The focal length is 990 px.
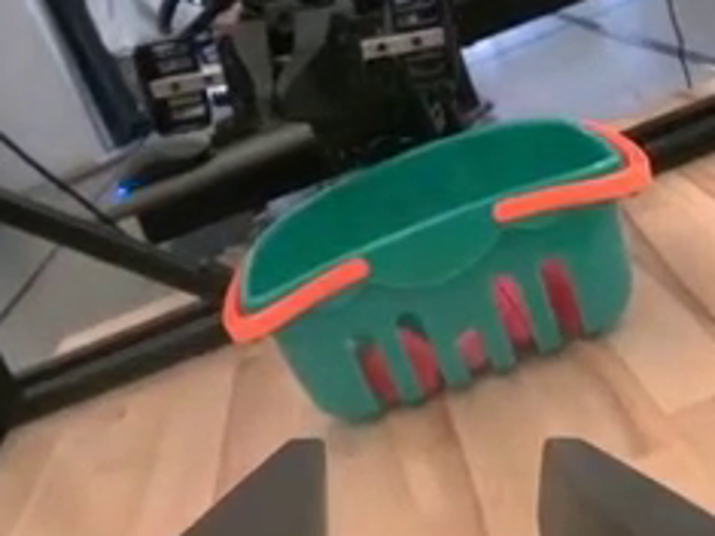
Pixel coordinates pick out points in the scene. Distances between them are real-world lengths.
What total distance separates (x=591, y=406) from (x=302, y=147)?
66.5 cm

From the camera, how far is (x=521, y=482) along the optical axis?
1.447 ft

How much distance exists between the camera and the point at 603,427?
0.455 metres

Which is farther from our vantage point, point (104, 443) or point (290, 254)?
point (104, 443)

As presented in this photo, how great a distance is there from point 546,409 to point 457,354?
59 millimetres

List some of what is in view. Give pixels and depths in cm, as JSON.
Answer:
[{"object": "tupperware", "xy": [454, 248], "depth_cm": 49.1}]

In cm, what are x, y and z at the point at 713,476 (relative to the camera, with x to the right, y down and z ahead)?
(14.3, 8.4, 39.3)

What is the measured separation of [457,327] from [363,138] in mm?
236

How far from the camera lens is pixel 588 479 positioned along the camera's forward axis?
0.304 feet

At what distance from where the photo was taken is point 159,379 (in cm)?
73.7

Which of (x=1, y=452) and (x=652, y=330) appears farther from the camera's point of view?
(x=1, y=452)

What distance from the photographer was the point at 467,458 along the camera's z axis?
0.477 metres

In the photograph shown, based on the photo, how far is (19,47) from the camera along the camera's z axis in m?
5.425

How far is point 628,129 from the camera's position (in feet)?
2.583

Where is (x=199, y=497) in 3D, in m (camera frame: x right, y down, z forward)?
(-0.088, 0.128, 0.544)

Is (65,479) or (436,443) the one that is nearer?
(436,443)

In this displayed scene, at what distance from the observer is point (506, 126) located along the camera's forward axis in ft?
2.042

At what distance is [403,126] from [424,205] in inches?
3.76
